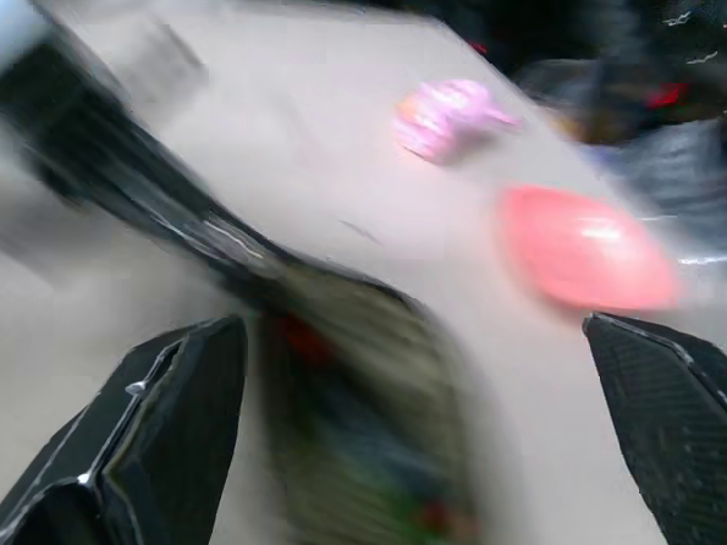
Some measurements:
i need the depth for the point at [673, 357]
(A) 11.7cm
(B) 7.3cm
B
What depth does the camera see the point at [672, 508] at?
(A) 7.2cm
(B) 4.7cm
A
Depth to the point at [677, 497], please.
(A) 3.8cm
(B) 7.1cm
(C) 24.8cm
(D) 13.3cm
B
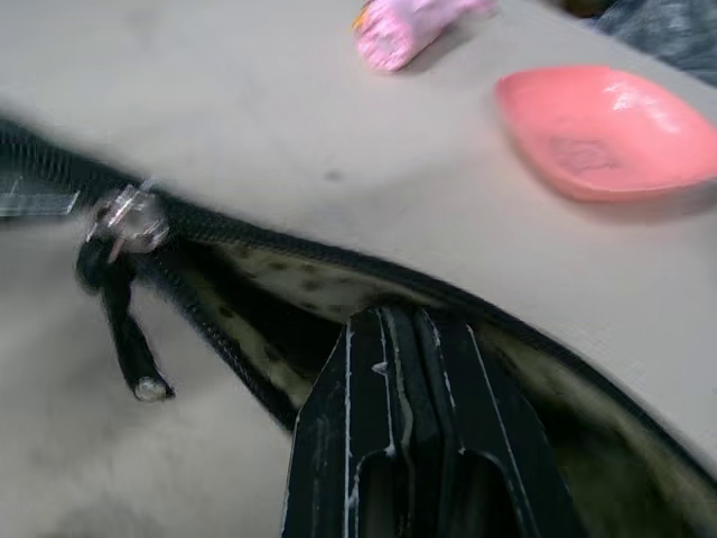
i need the depth for the point at [328, 369]
(A) 11.8cm
(B) 20.0cm
(C) 7.0cm
C
What depth does the camera see the point at [478, 380] at?
(A) 2.9cm
(B) 6.6cm
(C) 2.0cm
(D) 4.4cm
B
Depth to the point at [290, 119], please.
(A) 23.3cm
(B) 33.2cm
B
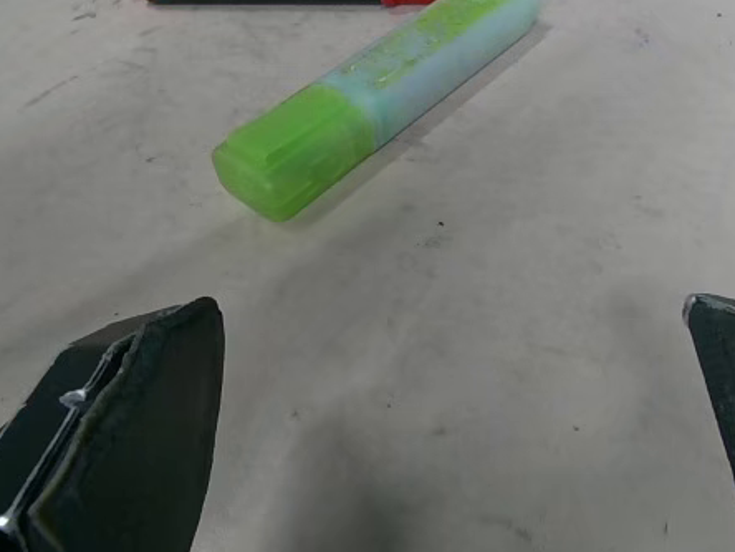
i need the depth for the point at [131, 2]
(A) 9.0cm
(B) 22.5cm
(C) 35.5cm
(D) 14.3cm
B
What depth does the camera see the point at [320, 15] at?
(A) 13.5cm
(B) 20.9cm
B
Depth to the point at [388, 297], please.
(A) 23.4cm
(B) 13.6cm
B
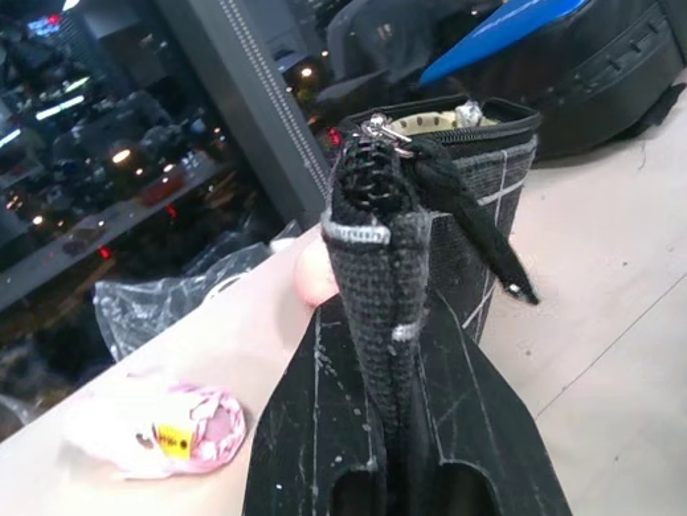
i need the depth for the point at [277, 74]
(A) 78.7cm
(B) 141.7cm
A
What depth does the camera see the point at [628, 385] at?
(A) 4.9cm
(B) 10.5cm
(C) 2.3cm
(D) 22.8cm
D
Depth to the point at [348, 256], please.
(A) 1.7cm
(B) 6.2cm
(C) 3.3cm
(D) 0.9cm
B
